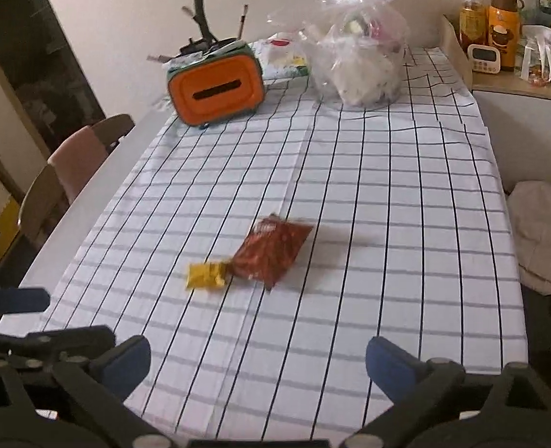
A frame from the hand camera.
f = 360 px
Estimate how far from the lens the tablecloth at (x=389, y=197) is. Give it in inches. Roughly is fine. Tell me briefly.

The tablecloth at (x=389, y=197) sits 20 in from the camera.

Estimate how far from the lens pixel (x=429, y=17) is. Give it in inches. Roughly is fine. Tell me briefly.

Pixel (x=429, y=17) sits 32 in from the camera.

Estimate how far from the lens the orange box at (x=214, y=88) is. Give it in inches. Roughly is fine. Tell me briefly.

The orange box at (x=214, y=88) sits 27 in from the camera.

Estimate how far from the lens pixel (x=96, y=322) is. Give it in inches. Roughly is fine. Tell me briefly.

Pixel (x=96, y=322) sits 18 in from the camera.

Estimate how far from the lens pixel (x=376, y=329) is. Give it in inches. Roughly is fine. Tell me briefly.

Pixel (x=376, y=329) sits 14 in from the camera.

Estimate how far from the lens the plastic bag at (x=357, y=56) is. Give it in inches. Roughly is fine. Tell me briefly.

The plastic bag at (x=357, y=56) sits 24 in from the camera.

